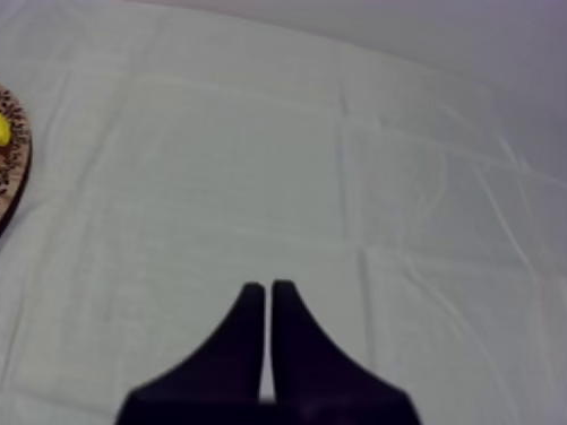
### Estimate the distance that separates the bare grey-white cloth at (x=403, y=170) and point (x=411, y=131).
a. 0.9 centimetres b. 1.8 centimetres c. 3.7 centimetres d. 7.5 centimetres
d

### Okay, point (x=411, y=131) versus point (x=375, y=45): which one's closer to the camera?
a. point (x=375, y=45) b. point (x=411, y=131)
b

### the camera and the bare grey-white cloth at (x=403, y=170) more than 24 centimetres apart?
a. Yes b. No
a

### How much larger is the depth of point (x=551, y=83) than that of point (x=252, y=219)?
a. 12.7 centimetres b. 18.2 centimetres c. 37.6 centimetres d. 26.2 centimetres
d

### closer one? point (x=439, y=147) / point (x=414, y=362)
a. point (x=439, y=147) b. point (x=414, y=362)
b

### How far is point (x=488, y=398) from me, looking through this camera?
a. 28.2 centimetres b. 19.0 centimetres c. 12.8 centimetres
a

